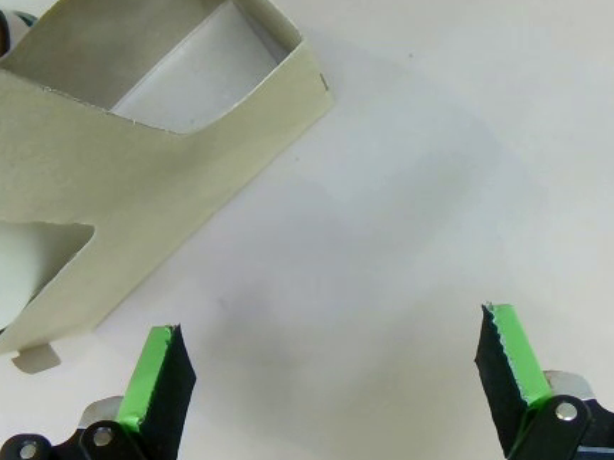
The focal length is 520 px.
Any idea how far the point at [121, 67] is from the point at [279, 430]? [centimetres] 19.6
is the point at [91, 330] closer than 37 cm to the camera yes
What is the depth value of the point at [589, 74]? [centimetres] 22.0
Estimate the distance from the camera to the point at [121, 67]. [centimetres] 23.3
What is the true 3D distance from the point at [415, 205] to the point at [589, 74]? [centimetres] 11.1
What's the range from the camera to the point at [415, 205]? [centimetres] 23.6
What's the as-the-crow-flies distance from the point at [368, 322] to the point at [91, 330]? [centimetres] 15.0
